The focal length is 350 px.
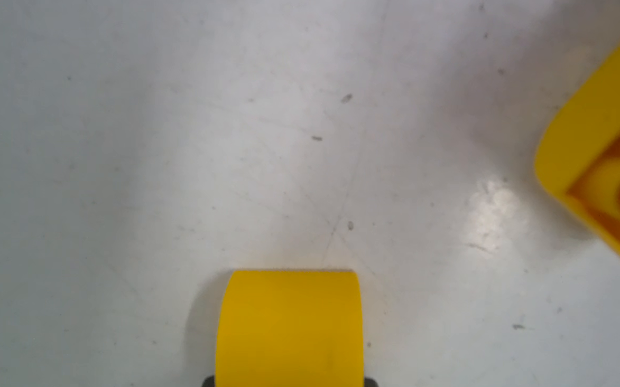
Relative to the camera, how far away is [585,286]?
87 mm

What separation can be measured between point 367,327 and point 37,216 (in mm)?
83

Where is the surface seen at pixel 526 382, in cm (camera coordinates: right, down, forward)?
(5.6, 4.6, 9.4)

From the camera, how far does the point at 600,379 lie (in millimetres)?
94

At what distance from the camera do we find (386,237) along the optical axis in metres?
0.08

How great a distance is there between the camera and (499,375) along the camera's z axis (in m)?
0.09

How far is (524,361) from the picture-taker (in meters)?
0.09

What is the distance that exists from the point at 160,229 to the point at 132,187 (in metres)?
0.01

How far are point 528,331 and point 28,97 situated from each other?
126mm

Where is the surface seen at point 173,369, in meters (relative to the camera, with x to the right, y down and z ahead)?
(-0.036, 0.044, 0.093)

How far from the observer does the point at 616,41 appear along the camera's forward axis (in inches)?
2.86

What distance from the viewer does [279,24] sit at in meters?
0.07

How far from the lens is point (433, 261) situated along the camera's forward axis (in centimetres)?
8.5

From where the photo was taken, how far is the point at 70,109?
76 millimetres

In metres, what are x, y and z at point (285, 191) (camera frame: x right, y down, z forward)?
(-0.006, 0.000, 0.081)

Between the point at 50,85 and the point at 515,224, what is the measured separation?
0.347ft

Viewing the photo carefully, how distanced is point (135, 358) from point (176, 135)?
0.06 m

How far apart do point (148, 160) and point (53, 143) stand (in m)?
0.02
